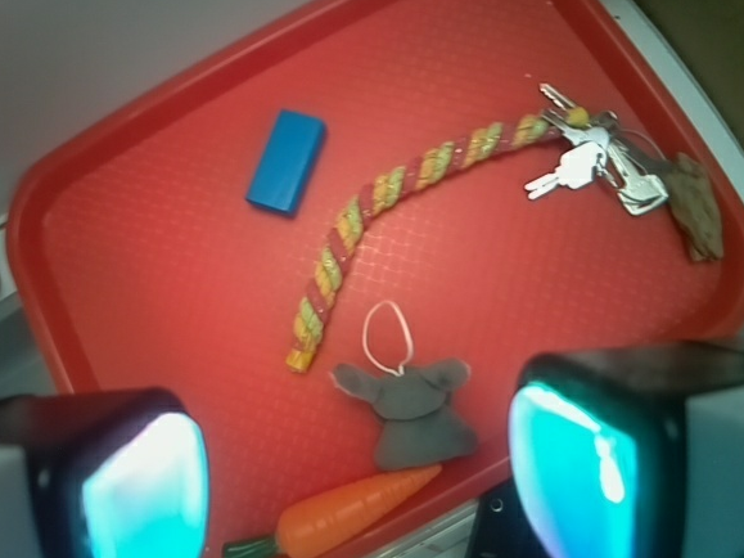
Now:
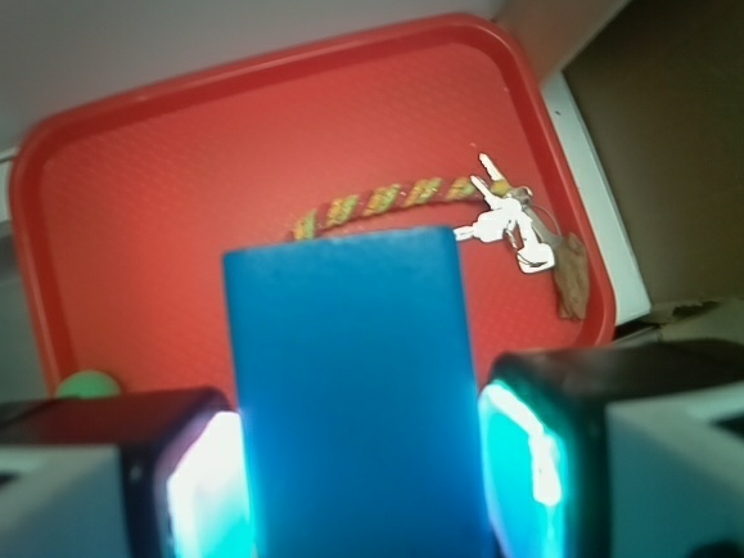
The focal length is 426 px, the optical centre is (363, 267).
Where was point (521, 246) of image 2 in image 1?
[621, 183]
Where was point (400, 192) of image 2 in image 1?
[455, 150]
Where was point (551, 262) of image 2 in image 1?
[664, 195]
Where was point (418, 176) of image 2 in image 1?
[471, 128]
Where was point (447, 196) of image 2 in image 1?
[514, 142]
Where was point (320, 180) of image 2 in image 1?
[354, 161]
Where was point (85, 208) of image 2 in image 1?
[95, 258]
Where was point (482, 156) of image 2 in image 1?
[543, 86]
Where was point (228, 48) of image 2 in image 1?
[213, 34]
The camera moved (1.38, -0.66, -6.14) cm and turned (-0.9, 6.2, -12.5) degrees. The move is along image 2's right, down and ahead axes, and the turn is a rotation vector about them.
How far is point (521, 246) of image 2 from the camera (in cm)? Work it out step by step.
Match in image 1: (621, 183)
Lens distortion: too large to triangulate
Depth ~ 32.5 cm
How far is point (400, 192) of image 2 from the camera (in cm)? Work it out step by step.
Match in image 1: (455, 150)
Lens distortion: small
With the camera's turn undone = (455, 150) rotated by (0.9, -6.2, 12.5) degrees = (432, 163)
Shift in x = 432 - 400 = 32 px
Pixels from centre = 432 - 363 = 69 px
Depth = (focal length * move right - pixels from centre * move ahead) / shift = (426 * 1.38 - 69 * (-6.14)) / 32 = (587.88 - (-423.66)) / 32 = 1011.54 / 32 = 31.6 cm
